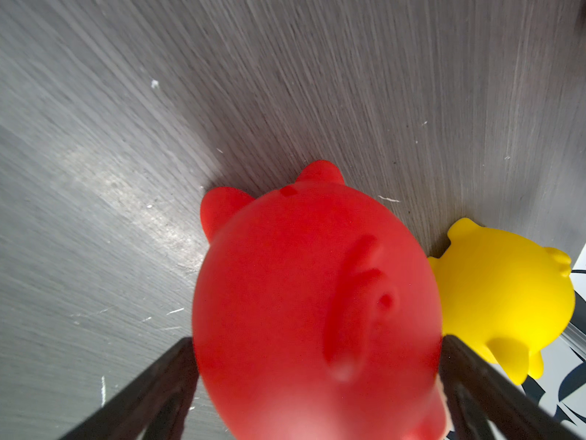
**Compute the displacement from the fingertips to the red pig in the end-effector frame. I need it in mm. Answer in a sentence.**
For the tool tip to get to the red pig, move it 1mm right, 33mm up and 11mm back.

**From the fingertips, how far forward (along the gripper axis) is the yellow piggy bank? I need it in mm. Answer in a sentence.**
The approach depth from the fingertips to the yellow piggy bank is about 84mm.

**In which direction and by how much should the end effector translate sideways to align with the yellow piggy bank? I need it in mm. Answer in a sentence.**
The side-to-side move that centers the gripper on the yellow piggy bank is 150mm right.

